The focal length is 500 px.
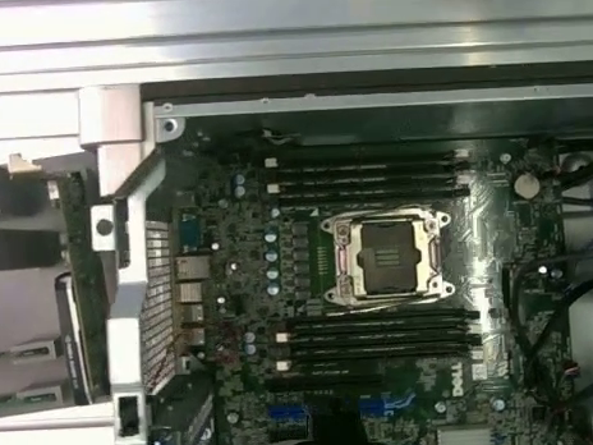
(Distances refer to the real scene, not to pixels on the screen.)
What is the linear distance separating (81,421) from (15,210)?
0.182 metres

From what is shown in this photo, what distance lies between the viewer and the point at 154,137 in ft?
0.850

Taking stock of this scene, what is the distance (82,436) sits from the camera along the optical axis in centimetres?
41.9

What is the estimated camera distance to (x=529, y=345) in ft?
1.267

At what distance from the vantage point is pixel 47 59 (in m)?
0.435

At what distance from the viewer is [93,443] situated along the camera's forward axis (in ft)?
1.372

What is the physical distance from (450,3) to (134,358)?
1.237 feet

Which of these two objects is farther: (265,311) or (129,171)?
(265,311)

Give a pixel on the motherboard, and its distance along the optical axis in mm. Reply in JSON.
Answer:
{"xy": [502, 235], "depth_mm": 397}

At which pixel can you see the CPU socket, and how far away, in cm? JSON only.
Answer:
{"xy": [386, 256], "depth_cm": 39.7}

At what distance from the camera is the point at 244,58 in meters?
0.430

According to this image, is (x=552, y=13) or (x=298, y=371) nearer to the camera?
(x=298, y=371)

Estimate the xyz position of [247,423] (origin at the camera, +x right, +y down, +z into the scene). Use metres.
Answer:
(-0.039, 0.160, 0.398)

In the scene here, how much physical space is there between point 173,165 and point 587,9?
1.235ft

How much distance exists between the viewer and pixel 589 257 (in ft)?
1.119

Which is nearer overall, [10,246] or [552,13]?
[10,246]

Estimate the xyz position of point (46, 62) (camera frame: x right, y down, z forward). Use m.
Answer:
(-0.215, -0.138, 0.435)

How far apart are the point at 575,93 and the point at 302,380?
0.275 m

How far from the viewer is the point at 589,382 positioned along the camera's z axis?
405mm
